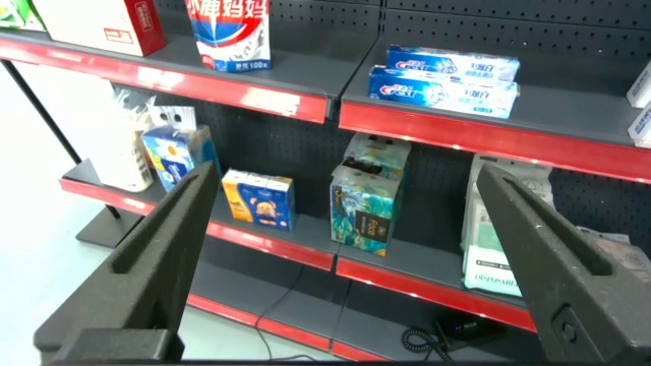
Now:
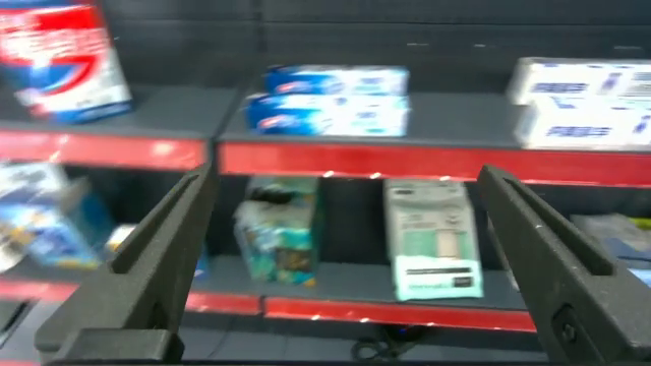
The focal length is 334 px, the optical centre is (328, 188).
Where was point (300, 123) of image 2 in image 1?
[416, 94]
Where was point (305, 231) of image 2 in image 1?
[389, 200]
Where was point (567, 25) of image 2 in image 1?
out of view
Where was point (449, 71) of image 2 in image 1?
[561, 70]
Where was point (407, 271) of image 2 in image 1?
[478, 262]
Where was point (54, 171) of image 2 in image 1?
[190, 115]
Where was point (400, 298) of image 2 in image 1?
[466, 285]
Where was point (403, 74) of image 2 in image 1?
[514, 64]
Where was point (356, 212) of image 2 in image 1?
[433, 201]
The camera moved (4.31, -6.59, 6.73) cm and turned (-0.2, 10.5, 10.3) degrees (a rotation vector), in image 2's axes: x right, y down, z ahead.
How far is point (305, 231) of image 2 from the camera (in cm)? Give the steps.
Match in image 1: (389, 200)
Lens distortion: small
Without the rotation = (389, 200) rotated by (0.2, -10.5, -10.3) degrees = (328, 193)
Parallax in y = 193 - 231 = -38 px
Pixels from centre = 193 - 188 = 5 px
Depth = (focal length * move down - pixels from centre * move ahead) / parallax = (334 * (-6.59) - 5 * 6.73) / (-38) = (-2201.06 - 33.65) / (-38) = -2234.71 / (-38) = 58.8 cm
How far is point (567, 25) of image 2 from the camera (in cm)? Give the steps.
Match in image 1: out of view, so can't triangulate
Depth: about 57.9 cm
